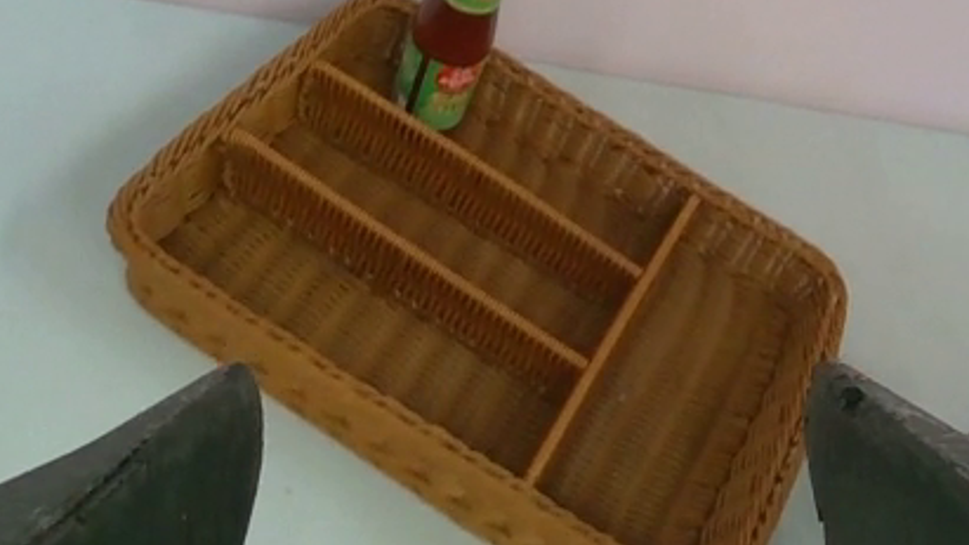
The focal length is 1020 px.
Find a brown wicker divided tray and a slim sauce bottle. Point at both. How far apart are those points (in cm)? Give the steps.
Brown wicker divided tray: pixel (472, 244), depth ≈ 67.0 cm
Slim sauce bottle: pixel (451, 36), depth ≈ 62.9 cm
Gap across the image ≈ 12.8 cm
Depth gap = 67.0 − 62.9 = 4.1 cm
Distance = √(gap across the image² + depth gap²) = √(12.8² + 4.1²) = 13.4 cm
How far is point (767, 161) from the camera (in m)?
0.839
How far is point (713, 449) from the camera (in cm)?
63.9
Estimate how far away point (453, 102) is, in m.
0.678
